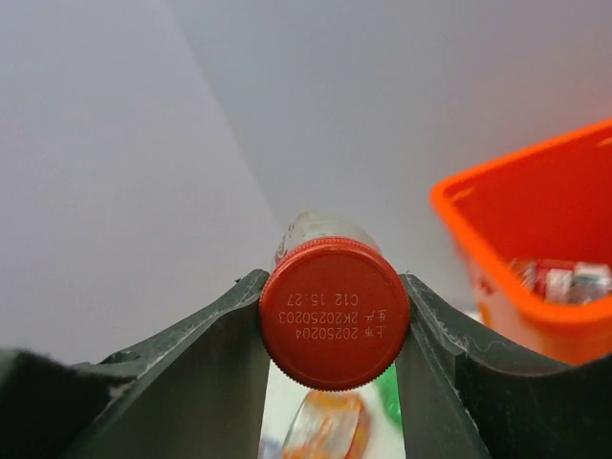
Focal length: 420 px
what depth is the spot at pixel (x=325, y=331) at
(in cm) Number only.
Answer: 11
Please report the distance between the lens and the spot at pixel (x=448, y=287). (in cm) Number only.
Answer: 84
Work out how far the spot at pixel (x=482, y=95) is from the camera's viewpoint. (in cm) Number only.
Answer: 59
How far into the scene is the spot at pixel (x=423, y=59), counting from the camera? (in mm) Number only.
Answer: 610
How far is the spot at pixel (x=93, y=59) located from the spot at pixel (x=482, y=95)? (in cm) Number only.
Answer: 62
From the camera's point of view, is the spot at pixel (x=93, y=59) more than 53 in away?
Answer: No.
